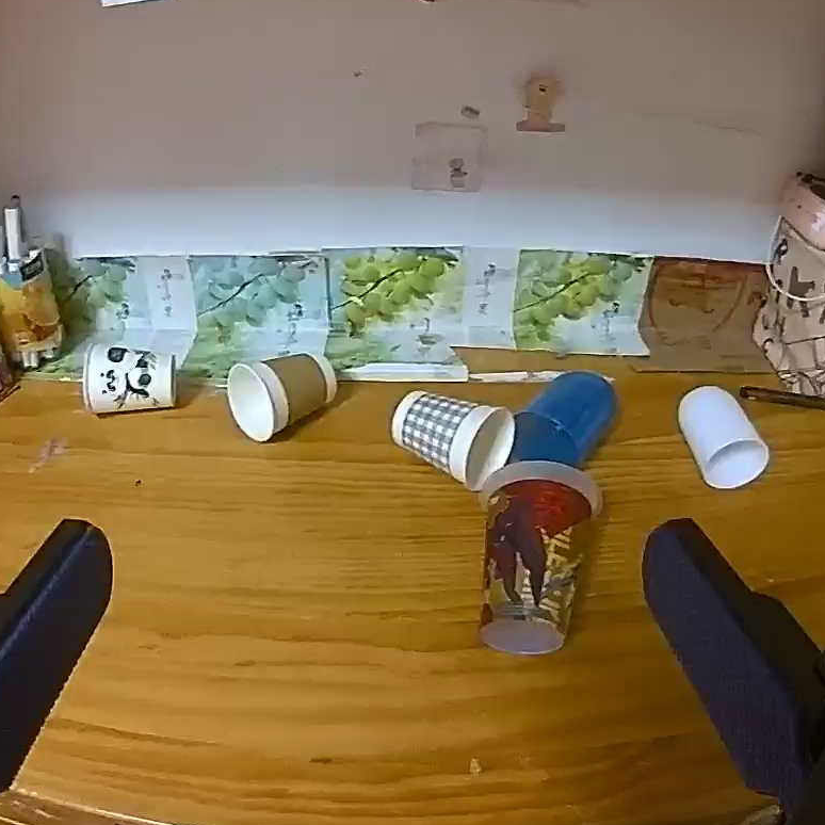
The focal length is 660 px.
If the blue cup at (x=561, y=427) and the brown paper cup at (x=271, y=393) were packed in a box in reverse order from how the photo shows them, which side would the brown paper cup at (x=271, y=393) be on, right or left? Right.
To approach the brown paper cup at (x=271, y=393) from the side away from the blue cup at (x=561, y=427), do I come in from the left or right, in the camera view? Left.
